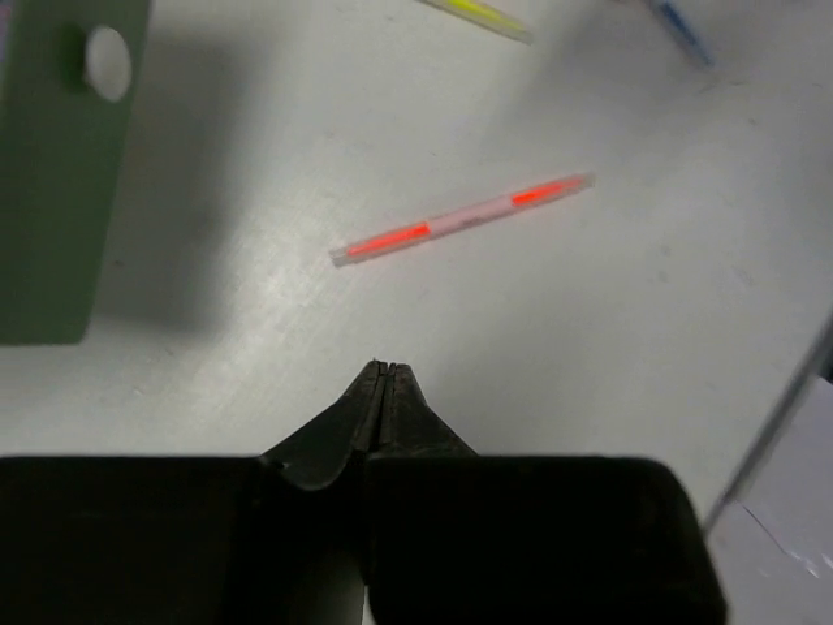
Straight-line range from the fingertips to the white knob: 13 cm.
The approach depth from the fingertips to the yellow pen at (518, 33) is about 23 cm.
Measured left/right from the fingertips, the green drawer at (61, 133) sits 10 cm left.
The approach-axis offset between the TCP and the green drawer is 6 cm.
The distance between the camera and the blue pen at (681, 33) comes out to 31 cm.
